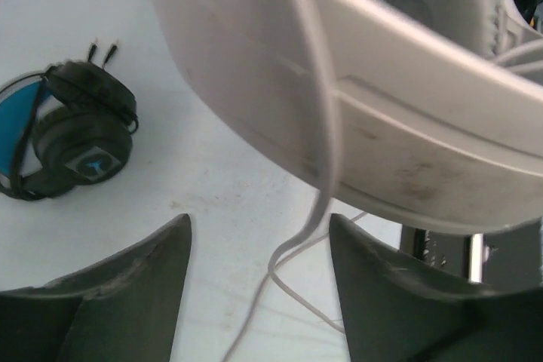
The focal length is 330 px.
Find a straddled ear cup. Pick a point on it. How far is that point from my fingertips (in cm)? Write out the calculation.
Where the fingertips would meet: at (260, 220), depth ≈ 14.9 cm
Straddled ear cup: at (81, 137), depth ≈ 33.7 cm
Ahead = object depth − fingertip depth = 33.7 − 14.9 = 18.8 cm
Right of the fingertips ≈ -19.2 cm
Down from the fingertips ≈ -6.4 cm
Total distance = √(ahead² + right² + down²) = √(18.8² + (-19.2)² + (-6.4)²) = 27.6 cm
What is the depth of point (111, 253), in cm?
38.1
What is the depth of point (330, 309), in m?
0.344
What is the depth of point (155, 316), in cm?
9.1
